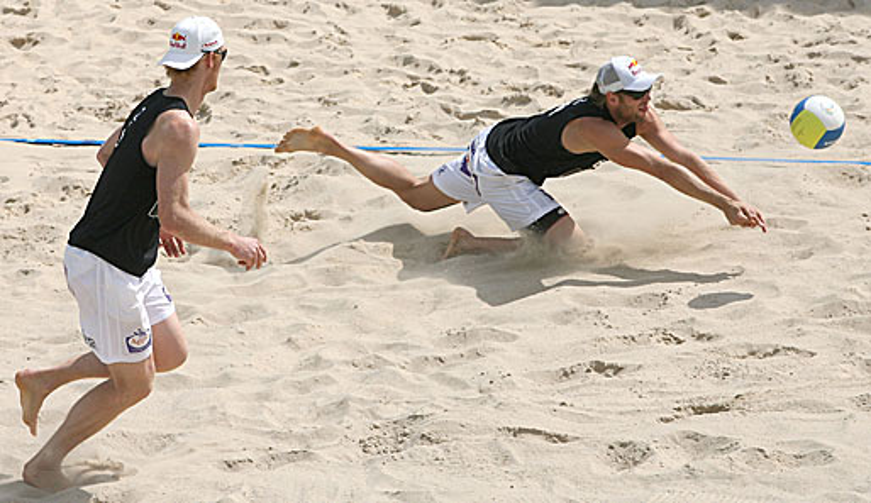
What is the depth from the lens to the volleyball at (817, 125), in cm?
1183.6
